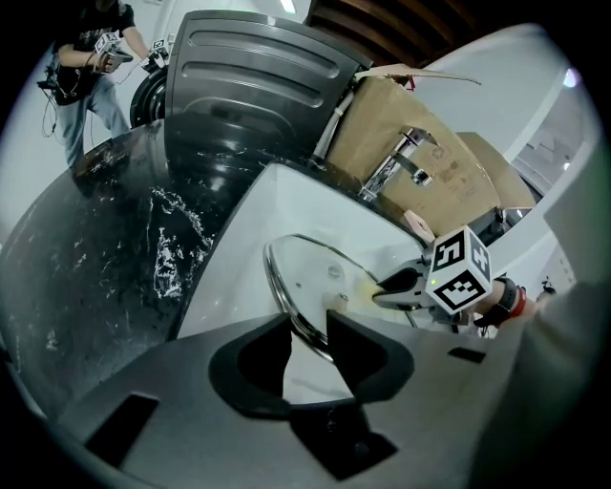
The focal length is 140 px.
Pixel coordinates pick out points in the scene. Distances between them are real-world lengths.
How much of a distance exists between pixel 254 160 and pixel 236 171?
0.046 meters

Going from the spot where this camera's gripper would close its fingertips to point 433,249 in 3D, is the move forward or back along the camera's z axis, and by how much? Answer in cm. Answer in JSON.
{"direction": "forward", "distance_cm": 5.7}

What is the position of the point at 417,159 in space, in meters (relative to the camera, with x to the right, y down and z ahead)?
(0.270, -0.203, 0.268)

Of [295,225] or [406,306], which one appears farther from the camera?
[295,225]

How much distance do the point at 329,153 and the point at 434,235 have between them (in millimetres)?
485

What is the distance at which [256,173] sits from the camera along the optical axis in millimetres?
169

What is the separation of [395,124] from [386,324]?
0.373 metres

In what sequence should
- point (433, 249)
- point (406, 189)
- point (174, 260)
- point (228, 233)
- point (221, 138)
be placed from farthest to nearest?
point (406, 189)
point (221, 138)
point (433, 249)
point (228, 233)
point (174, 260)

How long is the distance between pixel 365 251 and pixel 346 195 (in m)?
0.181

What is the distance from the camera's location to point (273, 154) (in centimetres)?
22.6

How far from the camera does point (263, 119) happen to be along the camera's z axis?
33.5 centimetres

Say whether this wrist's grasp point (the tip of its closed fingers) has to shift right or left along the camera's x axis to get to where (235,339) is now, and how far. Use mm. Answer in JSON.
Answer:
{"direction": "left", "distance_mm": 43}

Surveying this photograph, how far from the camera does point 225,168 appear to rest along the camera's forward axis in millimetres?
150

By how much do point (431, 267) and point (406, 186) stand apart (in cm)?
28.4

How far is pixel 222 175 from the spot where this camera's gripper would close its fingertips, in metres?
0.168

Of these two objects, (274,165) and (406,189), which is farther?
(406,189)

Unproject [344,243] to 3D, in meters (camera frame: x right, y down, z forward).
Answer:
(0.099, 0.001, 0.367)

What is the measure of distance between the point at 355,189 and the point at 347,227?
9.1 cm

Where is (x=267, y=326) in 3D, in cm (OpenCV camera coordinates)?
(-2.2, 4.9, 7.6)

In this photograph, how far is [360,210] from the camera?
0.304 meters

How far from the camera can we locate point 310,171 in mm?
251

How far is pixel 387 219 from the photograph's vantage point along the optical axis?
31.2 centimetres

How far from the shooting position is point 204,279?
9.5 centimetres

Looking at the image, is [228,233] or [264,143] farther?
[264,143]

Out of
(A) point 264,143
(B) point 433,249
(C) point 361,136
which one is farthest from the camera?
(C) point 361,136

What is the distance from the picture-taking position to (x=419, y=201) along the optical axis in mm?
356

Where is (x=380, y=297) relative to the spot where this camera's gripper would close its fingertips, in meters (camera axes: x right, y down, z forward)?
(0.124, 0.043, 0.119)
